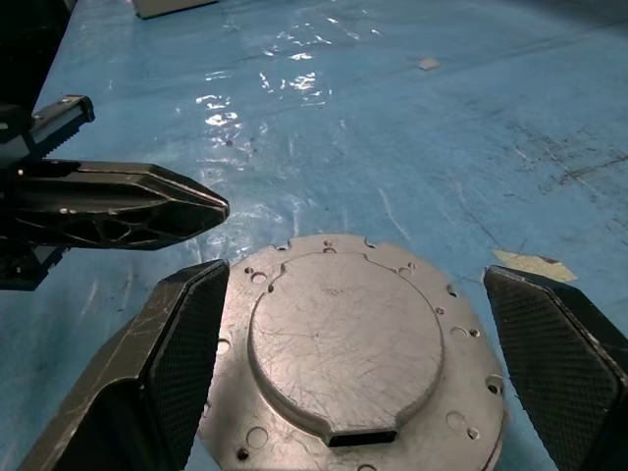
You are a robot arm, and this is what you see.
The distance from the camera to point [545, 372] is 7.5cm.
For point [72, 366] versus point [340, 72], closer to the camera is point [72, 366].
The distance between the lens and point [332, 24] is 47.6cm.
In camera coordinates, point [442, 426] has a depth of 9.5cm.
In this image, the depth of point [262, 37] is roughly 46.1cm.
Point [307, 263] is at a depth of 12.4cm.
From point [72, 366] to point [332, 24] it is 46.4cm.
